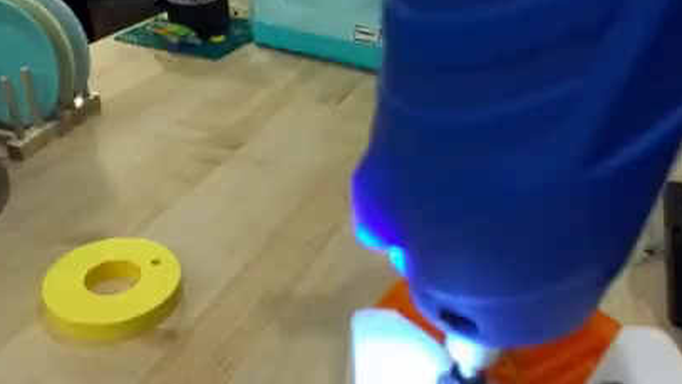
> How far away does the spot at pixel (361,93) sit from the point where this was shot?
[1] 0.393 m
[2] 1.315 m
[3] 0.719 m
[3] 0.719 m
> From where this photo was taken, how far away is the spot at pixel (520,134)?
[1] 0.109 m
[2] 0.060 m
[1] 0.109 m
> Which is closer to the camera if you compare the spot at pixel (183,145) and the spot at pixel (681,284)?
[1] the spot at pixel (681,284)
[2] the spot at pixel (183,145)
[1] the spot at pixel (681,284)
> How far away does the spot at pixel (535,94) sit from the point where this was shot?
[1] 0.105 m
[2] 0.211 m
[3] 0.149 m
[1] 0.105 m
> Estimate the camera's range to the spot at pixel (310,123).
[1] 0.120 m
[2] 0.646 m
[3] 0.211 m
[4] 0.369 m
[2] 0.646 m
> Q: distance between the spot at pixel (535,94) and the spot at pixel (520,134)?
0.007 m
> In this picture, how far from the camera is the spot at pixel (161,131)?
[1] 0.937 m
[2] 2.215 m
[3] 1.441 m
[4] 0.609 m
[4] 0.609 m
